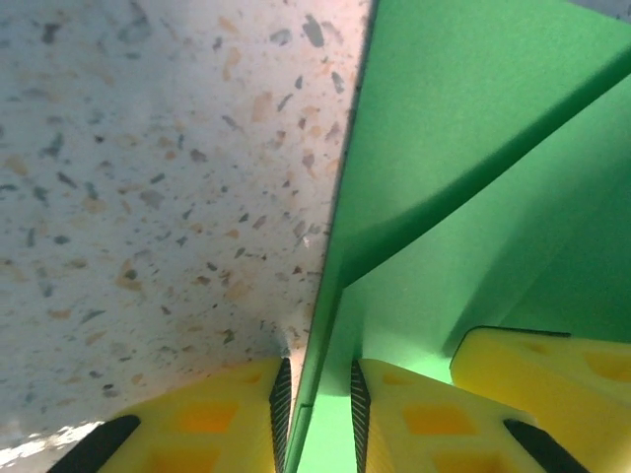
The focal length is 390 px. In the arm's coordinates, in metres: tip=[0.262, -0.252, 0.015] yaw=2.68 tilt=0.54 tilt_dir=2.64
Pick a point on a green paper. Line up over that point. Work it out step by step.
Green paper: at (469, 83)
Going straight down, the gripper lands at: (311, 365)
Error right in the image ≈ 0.036 m
Error up in the image ≈ 0.064 m
Image right, in the arm's axes = (cos(yaw), sin(yaw)) = (cos(2.68), sin(2.68)) = (-0.895, 0.445)
Image up, in the arm's axes = (-sin(yaw), cos(yaw)) = (-0.445, -0.895)
Move = error right * image right + error up * image up = 0.036 * (-0.895, 0.445) + 0.064 * (-0.445, -0.895) = (-0.061, -0.041) m
New position = tip + move = (0.262, -0.252) + (-0.061, -0.041) = (0.201, -0.293) m
Length of the move = sqrt((-0.061)^2 + (-0.041)^2) = 0.073 m
Lined up before moving (within 0.02 m)? 0.073 >= 0.02, so no
